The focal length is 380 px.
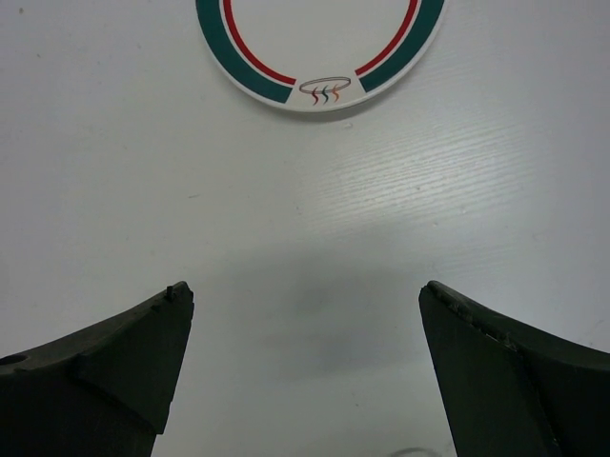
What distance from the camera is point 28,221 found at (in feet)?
1.20

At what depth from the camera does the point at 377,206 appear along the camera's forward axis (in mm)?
310

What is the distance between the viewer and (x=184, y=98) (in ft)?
1.10

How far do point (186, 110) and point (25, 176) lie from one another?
18.1cm

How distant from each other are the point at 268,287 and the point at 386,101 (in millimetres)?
186

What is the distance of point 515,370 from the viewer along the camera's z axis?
0.08 m

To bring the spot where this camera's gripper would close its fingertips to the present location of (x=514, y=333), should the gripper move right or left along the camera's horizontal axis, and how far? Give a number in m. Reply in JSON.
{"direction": "right", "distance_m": 0.051}

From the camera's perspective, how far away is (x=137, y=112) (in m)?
0.34

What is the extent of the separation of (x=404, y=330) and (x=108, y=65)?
35.9cm

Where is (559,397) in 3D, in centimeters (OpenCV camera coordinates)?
(4.5, 3.0, 6.6)

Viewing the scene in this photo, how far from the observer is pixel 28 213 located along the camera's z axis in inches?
14.42

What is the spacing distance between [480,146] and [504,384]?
250 millimetres

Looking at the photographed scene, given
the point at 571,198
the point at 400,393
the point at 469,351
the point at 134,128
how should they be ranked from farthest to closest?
the point at 134,128 → the point at 400,393 → the point at 571,198 → the point at 469,351

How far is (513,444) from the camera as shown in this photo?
0.08 metres

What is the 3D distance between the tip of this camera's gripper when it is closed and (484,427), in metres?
0.08

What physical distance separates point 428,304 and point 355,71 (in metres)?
0.22

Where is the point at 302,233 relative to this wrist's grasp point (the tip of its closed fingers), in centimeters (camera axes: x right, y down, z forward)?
(-0.3, -1.9, 17.3)

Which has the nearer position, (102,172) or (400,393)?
(400,393)

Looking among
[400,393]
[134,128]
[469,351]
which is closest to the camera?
[469,351]

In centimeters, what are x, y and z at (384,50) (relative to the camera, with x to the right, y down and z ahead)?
(6.0, -14.0, 29.2)

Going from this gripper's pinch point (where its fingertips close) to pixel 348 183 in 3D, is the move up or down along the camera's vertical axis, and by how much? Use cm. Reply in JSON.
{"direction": "up", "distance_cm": 6.2}

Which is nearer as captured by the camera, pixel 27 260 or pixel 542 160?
pixel 542 160

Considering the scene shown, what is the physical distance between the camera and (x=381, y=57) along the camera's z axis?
0.29 m

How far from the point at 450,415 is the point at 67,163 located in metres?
0.39

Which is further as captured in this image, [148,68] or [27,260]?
[27,260]

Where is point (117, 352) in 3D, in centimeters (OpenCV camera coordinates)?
(-4.6, 3.0, 9.0)

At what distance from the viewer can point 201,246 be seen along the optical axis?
1.107 ft
